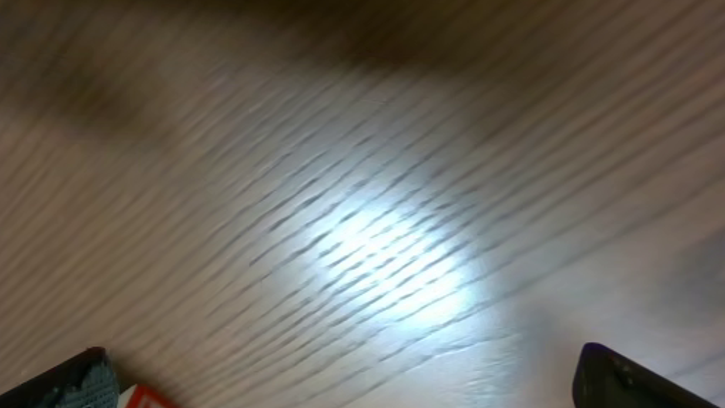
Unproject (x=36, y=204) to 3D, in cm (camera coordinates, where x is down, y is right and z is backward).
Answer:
(0.0, -10.0, -13.6)

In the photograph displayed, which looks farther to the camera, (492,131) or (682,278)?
(682,278)

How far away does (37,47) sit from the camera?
0.388 feet

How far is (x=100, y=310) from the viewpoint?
153 mm

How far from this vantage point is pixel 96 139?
5.08 inches

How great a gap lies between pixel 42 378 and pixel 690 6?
0.167 meters

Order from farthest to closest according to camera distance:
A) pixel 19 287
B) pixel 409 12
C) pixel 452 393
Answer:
pixel 452 393 → pixel 19 287 → pixel 409 12

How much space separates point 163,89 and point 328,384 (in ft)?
0.385

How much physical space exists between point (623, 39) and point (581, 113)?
0.021m

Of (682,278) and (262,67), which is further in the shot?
(682,278)

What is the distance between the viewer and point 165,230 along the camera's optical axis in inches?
5.58

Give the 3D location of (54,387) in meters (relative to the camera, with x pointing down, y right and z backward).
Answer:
(0.031, -0.053, -0.075)

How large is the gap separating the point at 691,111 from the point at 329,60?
10.3 centimetres

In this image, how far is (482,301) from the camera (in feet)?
0.520

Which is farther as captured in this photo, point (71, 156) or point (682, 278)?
point (682, 278)

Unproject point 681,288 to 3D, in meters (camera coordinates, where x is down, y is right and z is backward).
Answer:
(0.029, 0.107, -0.160)

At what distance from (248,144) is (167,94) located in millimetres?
26

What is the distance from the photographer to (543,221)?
147 mm

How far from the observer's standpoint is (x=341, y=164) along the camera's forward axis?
0.136 metres

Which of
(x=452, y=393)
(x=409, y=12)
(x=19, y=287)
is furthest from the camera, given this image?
(x=452, y=393)

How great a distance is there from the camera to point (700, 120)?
136 mm

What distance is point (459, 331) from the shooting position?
16.3cm

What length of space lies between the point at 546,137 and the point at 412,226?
1.82 inches
